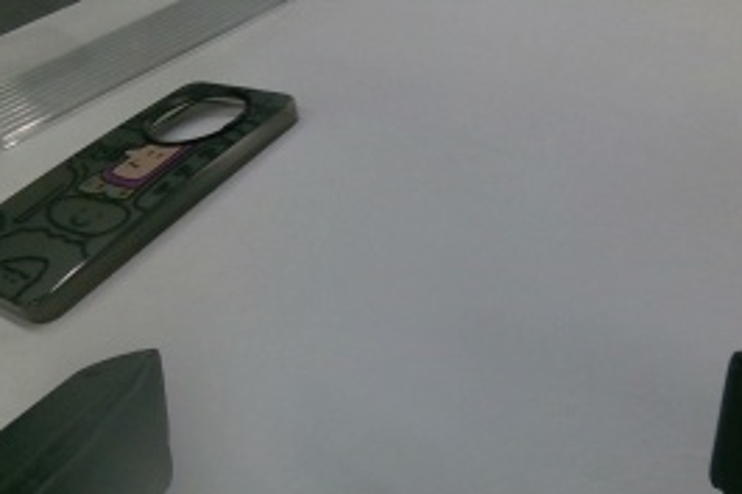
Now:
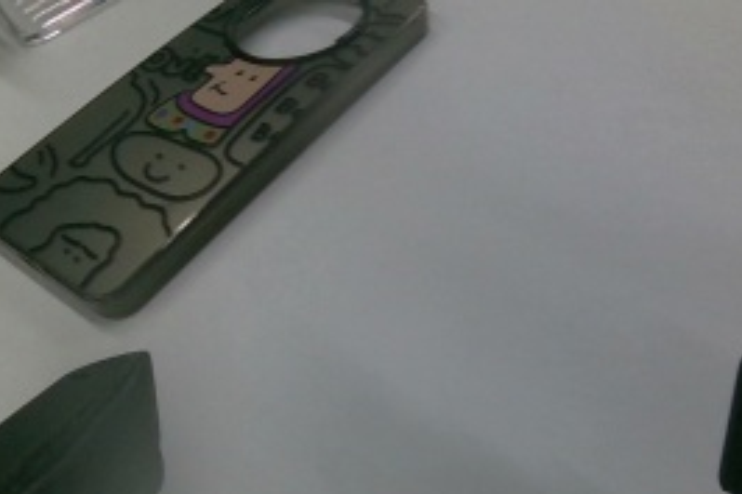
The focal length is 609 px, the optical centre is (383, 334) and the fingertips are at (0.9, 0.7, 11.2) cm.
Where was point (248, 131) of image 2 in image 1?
[152, 188]
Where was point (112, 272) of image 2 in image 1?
[40, 285]
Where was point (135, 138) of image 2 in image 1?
[66, 200]
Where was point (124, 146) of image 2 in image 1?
[57, 206]
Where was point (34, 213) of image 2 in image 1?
out of view
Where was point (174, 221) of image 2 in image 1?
[90, 249]
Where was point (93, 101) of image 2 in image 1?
[37, 180]
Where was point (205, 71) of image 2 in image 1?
[124, 153]
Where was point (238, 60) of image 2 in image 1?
[150, 144]
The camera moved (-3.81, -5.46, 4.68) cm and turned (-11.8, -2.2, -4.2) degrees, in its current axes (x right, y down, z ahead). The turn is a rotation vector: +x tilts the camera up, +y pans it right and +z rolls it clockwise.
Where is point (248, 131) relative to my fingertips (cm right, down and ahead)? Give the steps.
Same point in image 1: (152, 188)
Lens distortion: small
Without the rotation = (152, 188) rotated by (11.8, 2.2, 4.2) degrees = (178, 32)
Disparity in y = 32 - 131 = -99 px
Pixels from centre = 32 - 334 = -302 px
Depth = (focal length · move down - pixels from centre · move ahead) / disparity = (609 · (-5.46) - (-302) · 4.68) / (-99) = (-3325.14 - (-1413.36)) / (-99) = -1911.78 / (-99) = 19.3 cm
Right of the camera = (x - centre x) · depth / focal length = (248 - 383) · 19.3 / 609 = -4.3 cm
Down from the camera = (y - centre y) · depth / focal length = (131 - 334) · 19.3 / 609 = -6.4 cm
From the fingertips = (right, down, depth) - fingertips = (-4.3, -6.4, 19.3) - (0.9, 0.7, 11.2) = (-5.2, -7.1, 8.1) cm
Between the fingers? no
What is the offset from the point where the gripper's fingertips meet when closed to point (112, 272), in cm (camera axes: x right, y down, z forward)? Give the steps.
Same point in image 1: (40, 285)
Lens distortion: small
Without the rotation = (40, 285) rotated by (11.8, 2.2, 4.2) degrees = (66, 132)
Disparity in y = 132 - 272 = -140 px
Pixels from centre = 132 - 334 = -202 px
Depth = (focal length · move down - pixels from centre · move ahead) / disparity = (609 · (-5.46) - (-202) · 4.68) / (-140) = (-3325.14 - (-945.36)) / (-140) = -2379.78 / (-140) = 17.0 cm
Right of the camera = (x - centre x) · depth / focal length = (112 - 383) · 17.0 / 609 = -7.6 cm
Down from the camera = (y - centre y) · depth / focal length = (272 - 334) · 17.0 / 609 = -1.7 cm
From the fingertips = (right, down, depth) - fingertips = (-7.6, -1.7, 17.0) - (0.9, 0.7, 11.2) = (-8.5, -2.4, 5.8) cm
Between the fingers? no
